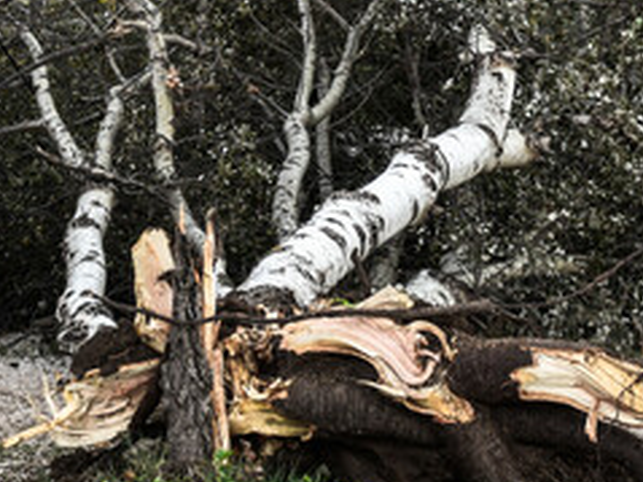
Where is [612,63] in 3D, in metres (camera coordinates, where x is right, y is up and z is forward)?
(2.25, 1.37, 9.39)

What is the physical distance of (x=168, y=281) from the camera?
4862 mm

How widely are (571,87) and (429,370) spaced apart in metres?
3.81

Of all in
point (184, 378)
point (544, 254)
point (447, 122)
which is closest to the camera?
point (184, 378)

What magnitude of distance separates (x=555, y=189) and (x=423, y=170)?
155 cm

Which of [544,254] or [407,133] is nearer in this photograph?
[544,254]

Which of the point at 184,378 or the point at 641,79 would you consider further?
the point at 641,79

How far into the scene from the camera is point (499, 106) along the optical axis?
25.7 ft

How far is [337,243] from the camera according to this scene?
5961 millimetres

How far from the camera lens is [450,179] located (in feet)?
23.5

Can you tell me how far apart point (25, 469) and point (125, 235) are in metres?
3.12

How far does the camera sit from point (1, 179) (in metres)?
9.01

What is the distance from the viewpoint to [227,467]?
4.52 meters

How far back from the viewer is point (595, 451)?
481 cm

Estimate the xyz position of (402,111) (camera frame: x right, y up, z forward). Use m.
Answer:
(0.65, 1.04, 9.84)

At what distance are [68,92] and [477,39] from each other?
3170 millimetres

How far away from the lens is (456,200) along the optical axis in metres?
8.00

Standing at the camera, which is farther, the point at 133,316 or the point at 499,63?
the point at 499,63

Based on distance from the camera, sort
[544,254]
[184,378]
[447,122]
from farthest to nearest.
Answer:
1. [447,122]
2. [544,254]
3. [184,378]

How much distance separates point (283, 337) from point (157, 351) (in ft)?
1.69

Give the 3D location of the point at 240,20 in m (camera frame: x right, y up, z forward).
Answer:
(-0.64, 1.74, 9.65)

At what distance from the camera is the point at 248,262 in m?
8.62

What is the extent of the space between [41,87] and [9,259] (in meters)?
1.97
